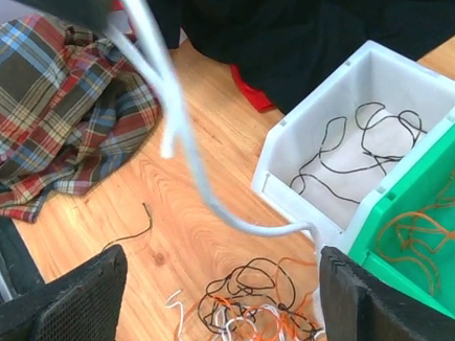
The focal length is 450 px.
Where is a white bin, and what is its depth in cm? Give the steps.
Location: (383, 78)
Edges: (285, 217), (417, 64)
Size in pixels = sqrt((417 - 285)^2 + (217 - 64)^2) = 202 px
Actual size ≈ 18.4 cm
Distance = focal length * actual size / size in pixels = 450 * 18.4 / 202 = 41.0 cm
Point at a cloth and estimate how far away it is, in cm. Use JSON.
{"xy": [47, 105], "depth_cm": 50.4}
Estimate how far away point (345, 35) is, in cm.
50.9
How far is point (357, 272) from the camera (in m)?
0.12
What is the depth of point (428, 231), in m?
0.39
